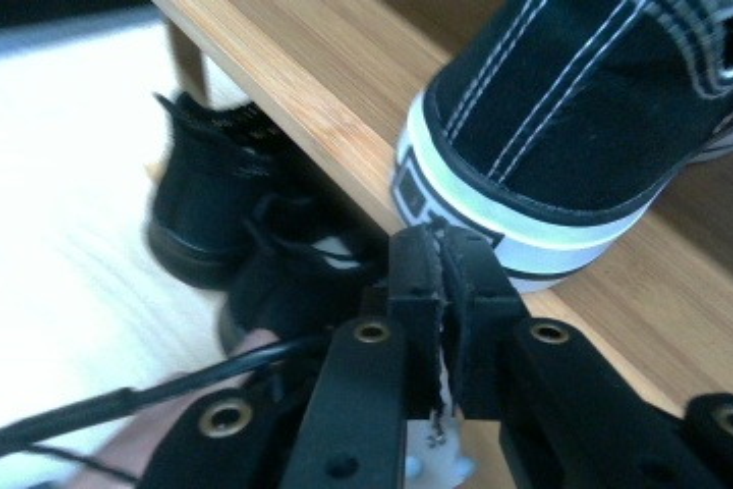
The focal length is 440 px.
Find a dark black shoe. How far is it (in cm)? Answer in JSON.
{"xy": [237, 159], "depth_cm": 23.3}
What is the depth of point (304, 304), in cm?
20.8
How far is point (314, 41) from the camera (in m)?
0.180
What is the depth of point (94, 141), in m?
0.355
